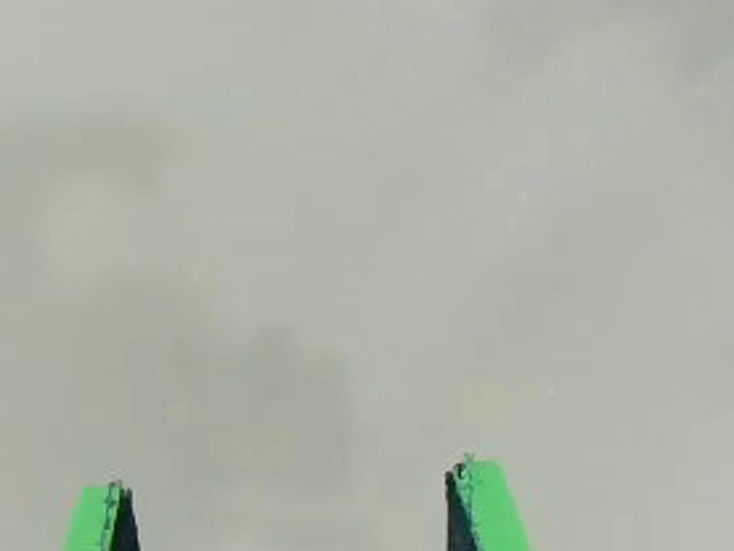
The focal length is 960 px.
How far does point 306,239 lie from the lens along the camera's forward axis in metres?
0.277

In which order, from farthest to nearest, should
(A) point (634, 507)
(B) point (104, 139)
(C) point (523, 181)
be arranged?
(A) point (634, 507), (C) point (523, 181), (B) point (104, 139)

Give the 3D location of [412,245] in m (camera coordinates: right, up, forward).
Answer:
(0.013, 0.009, 0.282)

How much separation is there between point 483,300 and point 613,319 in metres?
0.044

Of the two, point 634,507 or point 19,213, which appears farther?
point 634,507

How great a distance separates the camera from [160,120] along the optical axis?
0.864 ft

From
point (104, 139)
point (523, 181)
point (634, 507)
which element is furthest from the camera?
point (634, 507)

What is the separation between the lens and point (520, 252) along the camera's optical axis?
288mm

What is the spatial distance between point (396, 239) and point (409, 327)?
0.027m

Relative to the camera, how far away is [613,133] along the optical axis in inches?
11.18

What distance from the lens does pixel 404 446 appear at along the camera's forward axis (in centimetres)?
29.7

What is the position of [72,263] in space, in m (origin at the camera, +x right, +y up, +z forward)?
(-0.085, 0.003, 0.269)

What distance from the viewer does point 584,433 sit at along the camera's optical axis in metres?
0.305

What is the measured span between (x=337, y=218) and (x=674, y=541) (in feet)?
0.551

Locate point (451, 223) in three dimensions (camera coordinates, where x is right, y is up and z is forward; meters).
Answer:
(0.025, 0.015, 0.283)

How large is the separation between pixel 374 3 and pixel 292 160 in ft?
0.166

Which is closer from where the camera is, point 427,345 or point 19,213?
point 19,213

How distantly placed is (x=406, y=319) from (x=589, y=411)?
7.0 centimetres

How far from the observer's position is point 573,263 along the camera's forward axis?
0.956 ft

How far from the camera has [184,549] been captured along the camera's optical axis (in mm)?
295

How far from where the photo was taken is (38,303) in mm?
270

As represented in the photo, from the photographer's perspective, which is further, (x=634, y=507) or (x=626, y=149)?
(x=634, y=507)

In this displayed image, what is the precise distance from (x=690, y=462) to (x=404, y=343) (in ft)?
0.370
